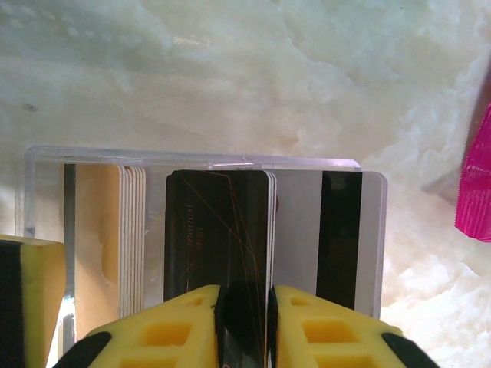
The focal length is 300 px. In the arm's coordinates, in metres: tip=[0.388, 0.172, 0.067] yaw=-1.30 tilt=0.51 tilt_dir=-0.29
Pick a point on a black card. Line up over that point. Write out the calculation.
Black card: at (219, 230)
Spot straight below the gripper: (247, 301)
Error right in the picture ≈ -0.007 m
Error up in the picture ≈ 0.022 m
Picture right, in the arm's axes = (cos(yaw), sin(yaw)) = (cos(-1.30), sin(-1.30)) = (0.267, -0.964)
Picture up, in the arm's axes = (-sin(yaw), cos(yaw)) = (0.964, 0.267)
Move = error right × picture right + error up × picture up = -0.007 × (0.267, -0.964) + 0.022 × (0.964, 0.267) = (0.019, 0.013) m
Target = tip + move = (0.388, 0.172) + (0.019, 0.013) = (0.407, 0.185) m
Length of the move = √(0.019² + 0.013²) = 0.023 m
Lined up to begin with (within 0.02 m)? 0.023 ≥ 0.02, so no
